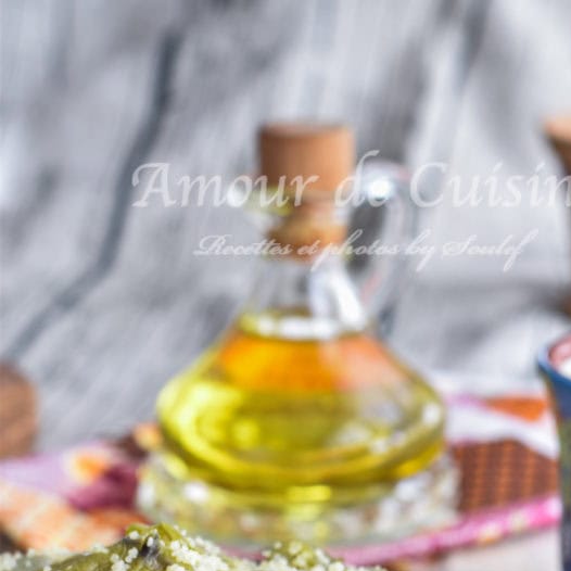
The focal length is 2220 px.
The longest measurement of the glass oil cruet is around 154 mm.
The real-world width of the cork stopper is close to 35 mm.
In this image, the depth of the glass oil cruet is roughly 831 mm.
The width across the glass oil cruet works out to 99 mm.
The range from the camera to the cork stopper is 820 mm.
